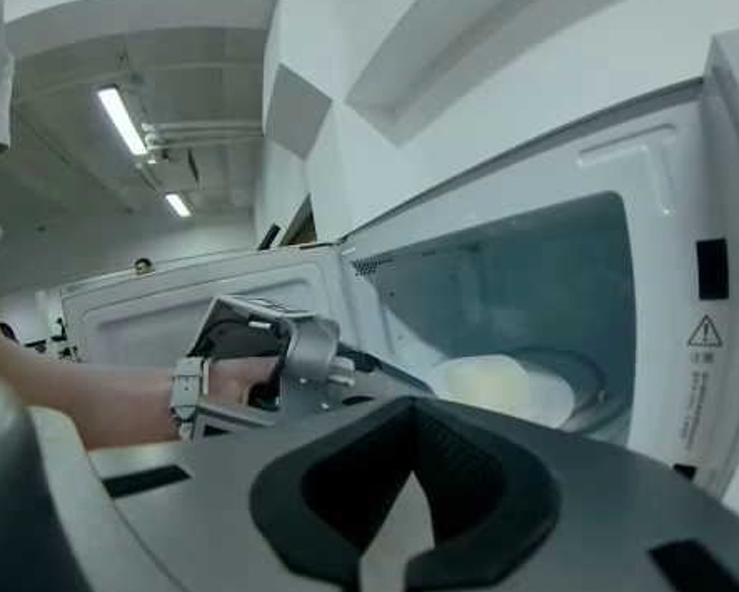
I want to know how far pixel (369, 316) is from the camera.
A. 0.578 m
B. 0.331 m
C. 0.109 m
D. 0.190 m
B
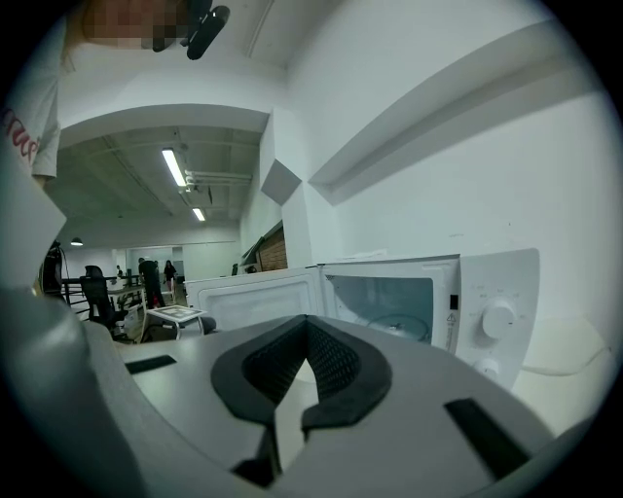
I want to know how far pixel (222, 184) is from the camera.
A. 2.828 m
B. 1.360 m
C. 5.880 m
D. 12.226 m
A
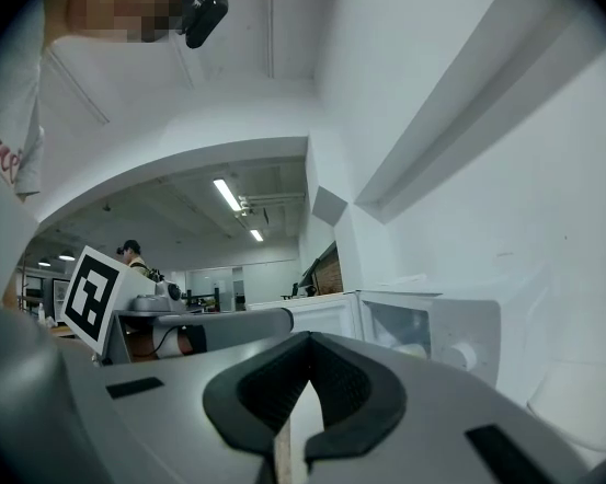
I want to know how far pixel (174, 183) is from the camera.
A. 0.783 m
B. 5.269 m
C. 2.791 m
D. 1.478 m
C
